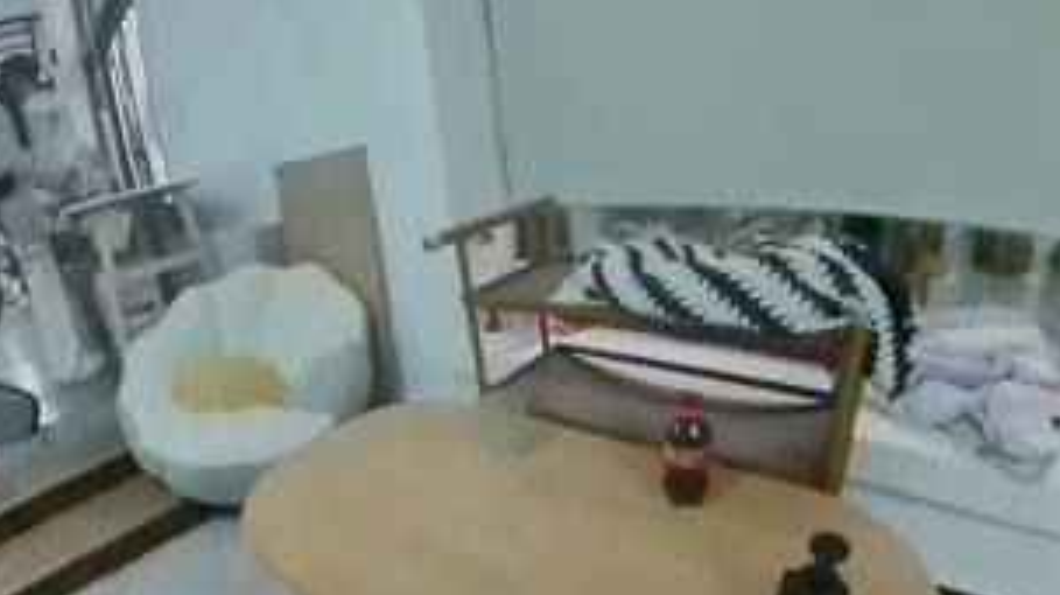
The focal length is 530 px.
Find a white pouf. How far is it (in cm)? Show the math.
Position in the image: (295, 320)
Opposite edges: (134, 456), (348, 292)
Apparent size = √((348 - 134)² + (456 - 292)²) = 270 px
True size ≈ 86.4 cm
Depth = focal length × true size / apparent size = 530 × 86.4 / 270 = 169.6 cm
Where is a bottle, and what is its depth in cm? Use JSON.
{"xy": [683, 439], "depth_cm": 64.6}
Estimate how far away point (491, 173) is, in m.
1.433
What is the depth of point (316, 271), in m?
1.839
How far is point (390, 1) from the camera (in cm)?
121.7
